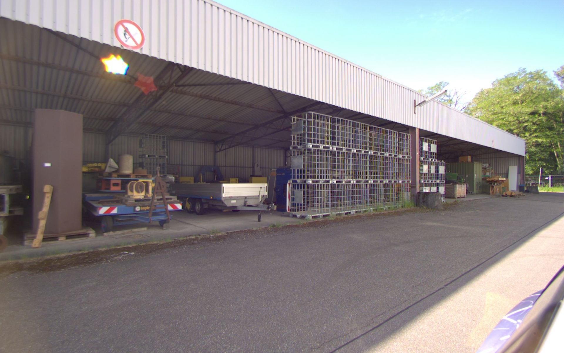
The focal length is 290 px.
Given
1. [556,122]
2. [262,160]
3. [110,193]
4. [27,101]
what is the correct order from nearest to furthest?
[110,193], [27,101], [262,160], [556,122]

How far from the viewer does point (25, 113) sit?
14414 millimetres

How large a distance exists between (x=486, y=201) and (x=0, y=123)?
2771cm

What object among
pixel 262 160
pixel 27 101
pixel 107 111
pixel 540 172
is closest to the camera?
pixel 27 101

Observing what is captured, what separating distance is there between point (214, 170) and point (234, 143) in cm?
497

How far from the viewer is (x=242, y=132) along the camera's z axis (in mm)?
20075

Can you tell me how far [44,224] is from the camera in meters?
5.91

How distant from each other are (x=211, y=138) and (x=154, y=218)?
16351 mm

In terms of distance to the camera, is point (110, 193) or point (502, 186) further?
point (502, 186)

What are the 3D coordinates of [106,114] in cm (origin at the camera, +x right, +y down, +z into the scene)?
(-909, -298, 1546)

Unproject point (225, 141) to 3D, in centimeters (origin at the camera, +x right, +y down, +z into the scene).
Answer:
(-426, -252, 2374)

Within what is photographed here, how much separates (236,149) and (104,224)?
17899 mm

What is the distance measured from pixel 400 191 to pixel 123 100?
13573 mm

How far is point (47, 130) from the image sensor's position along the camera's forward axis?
6.06m

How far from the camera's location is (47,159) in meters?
6.05

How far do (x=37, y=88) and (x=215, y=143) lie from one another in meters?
12.3

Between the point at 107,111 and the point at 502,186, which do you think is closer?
the point at 107,111

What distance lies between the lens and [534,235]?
7404 millimetres

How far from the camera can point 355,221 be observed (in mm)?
9441

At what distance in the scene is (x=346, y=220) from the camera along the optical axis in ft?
31.7

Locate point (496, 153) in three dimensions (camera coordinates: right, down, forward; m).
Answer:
(25.52, -2.25, 34.05)

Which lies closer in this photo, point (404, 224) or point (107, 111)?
point (404, 224)

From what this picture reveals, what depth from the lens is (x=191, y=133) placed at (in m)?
20.5
